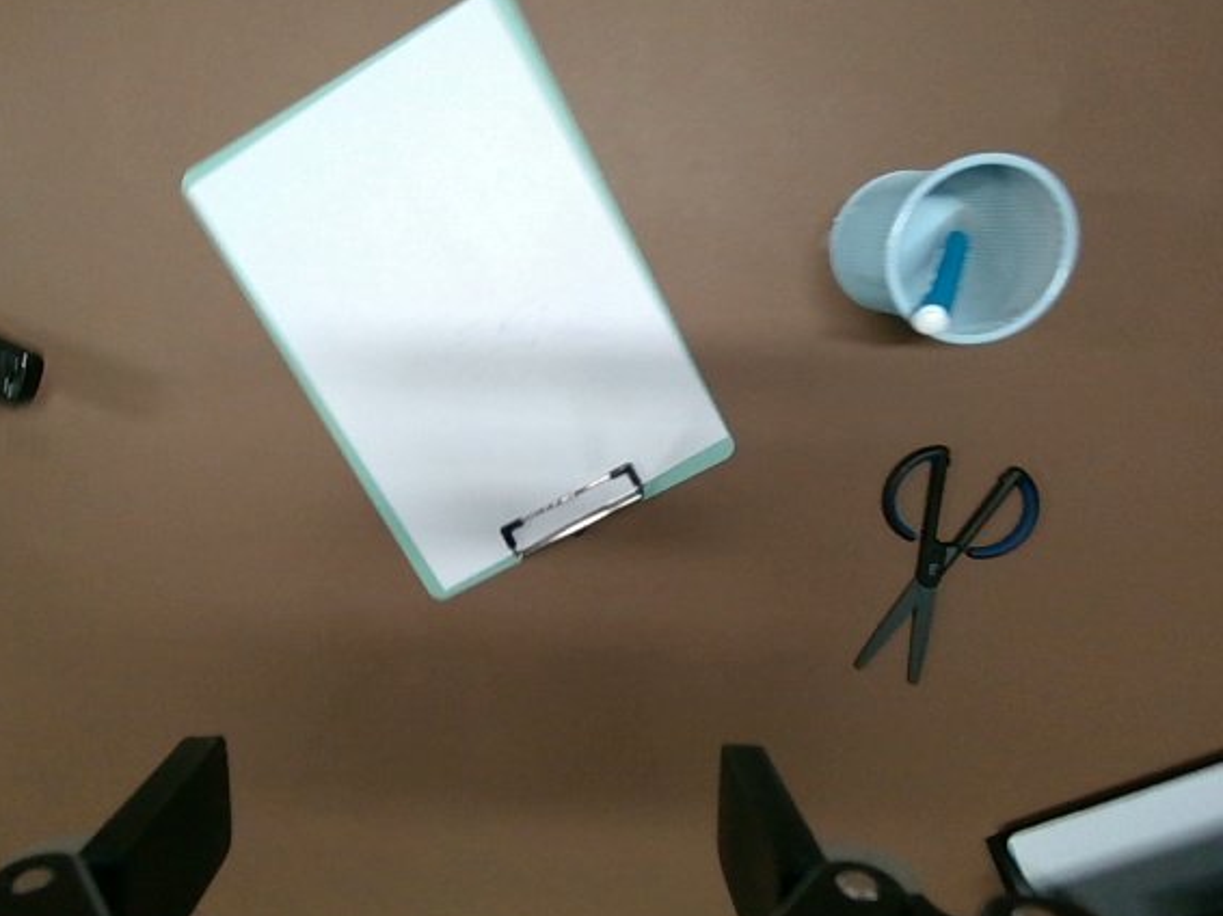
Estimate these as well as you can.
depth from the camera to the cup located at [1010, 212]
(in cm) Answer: 42.7 cm
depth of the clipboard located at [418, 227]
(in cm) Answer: 49.9 cm
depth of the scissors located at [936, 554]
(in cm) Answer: 53.4 cm
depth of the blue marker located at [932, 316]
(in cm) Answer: 38.7 cm
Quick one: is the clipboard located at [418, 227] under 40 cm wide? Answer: Yes
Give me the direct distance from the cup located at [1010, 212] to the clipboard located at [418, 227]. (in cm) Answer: 32.3 cm
